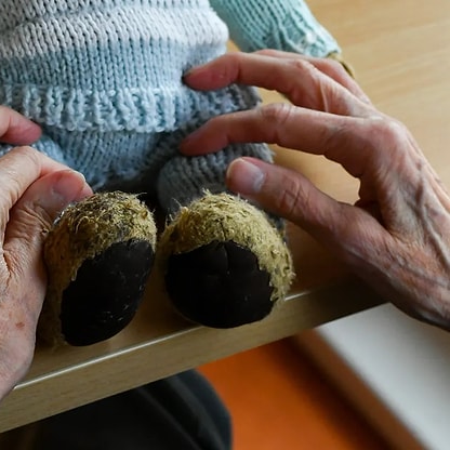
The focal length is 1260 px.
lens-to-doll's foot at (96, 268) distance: 20.8 in
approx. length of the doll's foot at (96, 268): 2.7 in
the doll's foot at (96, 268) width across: 1.8 in
